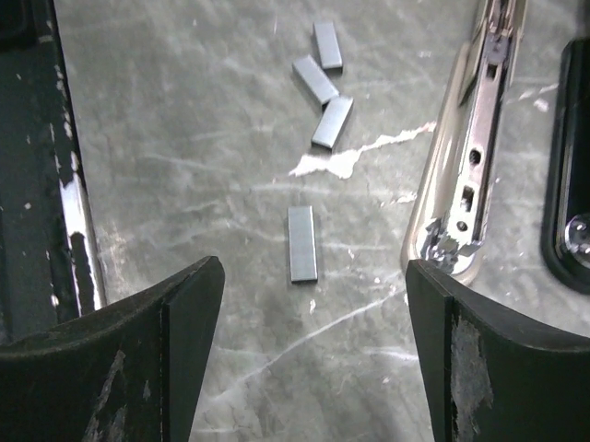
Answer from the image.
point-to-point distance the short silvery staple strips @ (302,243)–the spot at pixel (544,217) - 12.4 cm.
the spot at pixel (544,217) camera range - 19.3 cm.
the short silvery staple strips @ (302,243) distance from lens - 19.3 cm.
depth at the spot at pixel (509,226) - 19.4 cm.
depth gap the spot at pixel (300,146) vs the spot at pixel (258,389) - 4.4 cm.
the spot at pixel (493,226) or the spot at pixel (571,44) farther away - The spot at pixel (571,44).
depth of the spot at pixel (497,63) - 20.1 cm.
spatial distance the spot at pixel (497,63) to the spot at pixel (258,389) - 19.9 cm.
